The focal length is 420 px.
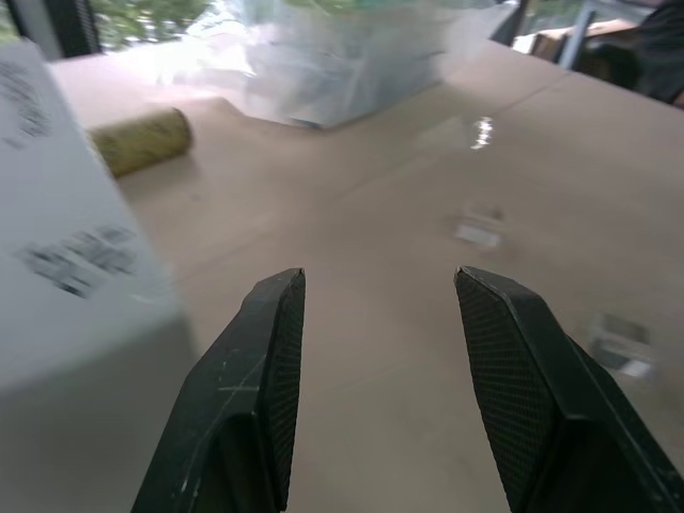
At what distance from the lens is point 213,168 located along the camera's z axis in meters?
0.38

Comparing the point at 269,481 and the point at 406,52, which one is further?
the point at 406,52

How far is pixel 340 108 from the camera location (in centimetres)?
42.0

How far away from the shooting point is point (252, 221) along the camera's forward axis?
0.33 metres

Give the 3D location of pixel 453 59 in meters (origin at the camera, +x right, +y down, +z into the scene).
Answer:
(0.130, -0.230, 0.490)

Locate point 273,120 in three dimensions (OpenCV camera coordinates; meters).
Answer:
(-0.070, -0.140, 0.431)

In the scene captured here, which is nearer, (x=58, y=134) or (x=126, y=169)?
(x=58, y=134)

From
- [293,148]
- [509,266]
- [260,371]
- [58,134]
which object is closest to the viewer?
[260,371]

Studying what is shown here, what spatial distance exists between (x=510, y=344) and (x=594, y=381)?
14 millimetres

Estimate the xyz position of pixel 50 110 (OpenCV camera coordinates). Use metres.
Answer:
(-0.103, -0.052, 0.149)

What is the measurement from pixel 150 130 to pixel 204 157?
5.1 centimetres

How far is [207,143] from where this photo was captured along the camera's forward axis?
1.334 ft

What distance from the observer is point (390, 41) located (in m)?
0.39

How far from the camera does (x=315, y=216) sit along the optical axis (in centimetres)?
34.6

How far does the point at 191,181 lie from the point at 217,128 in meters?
0.09

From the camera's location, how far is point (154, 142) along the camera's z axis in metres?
0.36

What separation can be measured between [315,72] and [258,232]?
0.568ft

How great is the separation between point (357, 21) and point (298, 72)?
69mm

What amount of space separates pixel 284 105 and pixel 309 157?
5.9cm

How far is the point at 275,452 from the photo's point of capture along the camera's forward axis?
2.50 inches

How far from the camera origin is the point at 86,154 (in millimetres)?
135

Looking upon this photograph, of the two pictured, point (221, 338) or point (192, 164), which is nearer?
point (221, 338)

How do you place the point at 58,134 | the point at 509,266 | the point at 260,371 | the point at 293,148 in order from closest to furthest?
the point at 260,371 < the point at 58,134 < the point at 509,266 < the point at 293,148
